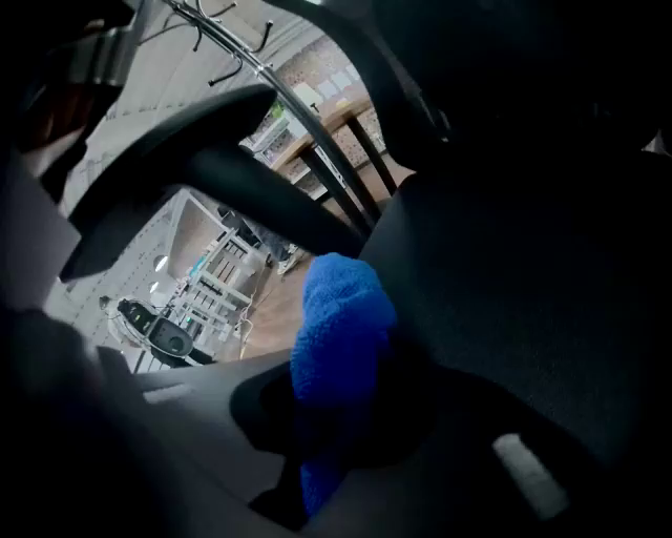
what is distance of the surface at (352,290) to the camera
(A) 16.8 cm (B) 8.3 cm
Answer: B
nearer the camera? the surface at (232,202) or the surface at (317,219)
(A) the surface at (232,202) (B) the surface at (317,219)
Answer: A
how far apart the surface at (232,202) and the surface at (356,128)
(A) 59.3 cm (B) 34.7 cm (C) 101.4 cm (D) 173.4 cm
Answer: C
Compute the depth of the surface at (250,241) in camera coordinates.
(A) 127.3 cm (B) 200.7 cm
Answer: B
